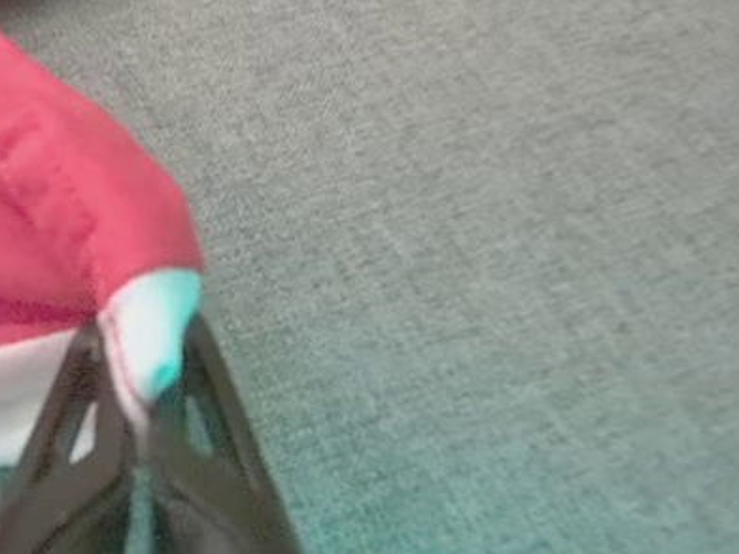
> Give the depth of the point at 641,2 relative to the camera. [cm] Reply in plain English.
The depth of the point at 641,2 is 18.4 cm.
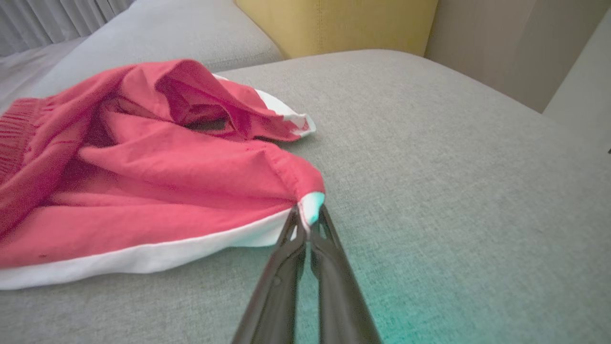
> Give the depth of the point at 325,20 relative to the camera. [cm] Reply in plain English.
The depth of the point at 325,20 is 45.1 cm.
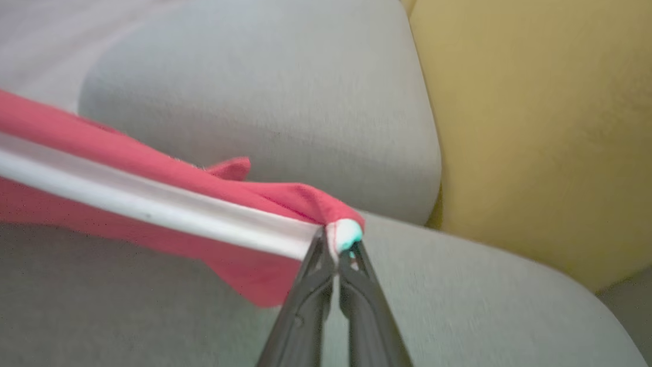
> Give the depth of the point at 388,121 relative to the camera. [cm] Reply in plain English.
The depth of the point at 388,121 is 45.9 cm.
